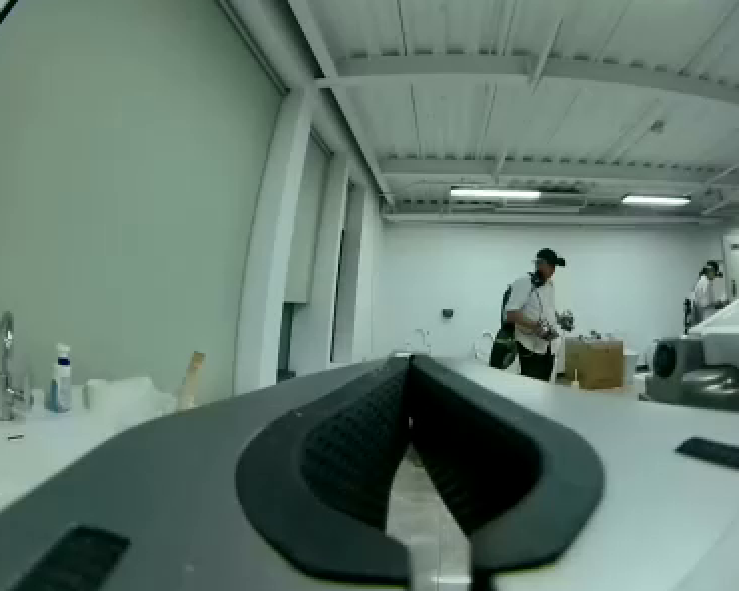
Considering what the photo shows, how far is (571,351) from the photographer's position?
3.59m

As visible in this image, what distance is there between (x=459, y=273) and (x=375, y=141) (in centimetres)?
214.0

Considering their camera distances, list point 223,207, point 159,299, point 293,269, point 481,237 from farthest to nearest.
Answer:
point 481,237 → point 293,269 → point 223,207 → point 159,299

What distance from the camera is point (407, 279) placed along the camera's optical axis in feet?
13.56

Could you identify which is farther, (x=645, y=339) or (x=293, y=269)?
(x=645, y=339)

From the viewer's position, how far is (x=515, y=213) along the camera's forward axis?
366.4 centimetres

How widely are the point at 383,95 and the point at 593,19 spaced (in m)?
1.59

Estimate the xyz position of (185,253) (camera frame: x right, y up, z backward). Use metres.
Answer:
(-0.787, 0.147, -1.207)

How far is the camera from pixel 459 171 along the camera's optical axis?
296.7 centimetres

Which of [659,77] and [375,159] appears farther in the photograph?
[375,159]

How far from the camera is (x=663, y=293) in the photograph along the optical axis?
3305 millimetres

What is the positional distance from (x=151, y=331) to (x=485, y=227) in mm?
3958

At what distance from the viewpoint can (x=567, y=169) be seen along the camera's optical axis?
266.2 cm

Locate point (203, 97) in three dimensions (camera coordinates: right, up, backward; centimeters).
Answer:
(-77.9, 83.7, -109.0)

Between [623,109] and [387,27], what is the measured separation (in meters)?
2.06

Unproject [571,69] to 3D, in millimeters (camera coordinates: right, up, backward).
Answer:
(1294, 1392, -1308)

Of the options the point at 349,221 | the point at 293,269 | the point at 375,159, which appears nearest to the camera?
the point at 293,269

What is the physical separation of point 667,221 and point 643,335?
176.7 cm

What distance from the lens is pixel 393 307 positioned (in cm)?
414.6

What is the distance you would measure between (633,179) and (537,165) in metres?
1.19

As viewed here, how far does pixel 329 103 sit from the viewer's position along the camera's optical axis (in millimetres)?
1991

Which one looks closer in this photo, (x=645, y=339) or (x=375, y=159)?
(x=375, y=159)

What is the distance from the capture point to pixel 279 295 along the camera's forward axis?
5.695 feet
